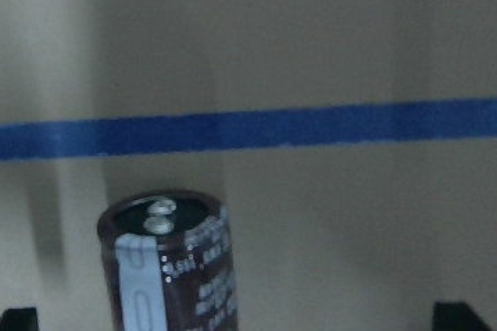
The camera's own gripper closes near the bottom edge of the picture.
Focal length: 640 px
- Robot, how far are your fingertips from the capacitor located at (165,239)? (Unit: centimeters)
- About 3.8 cm.
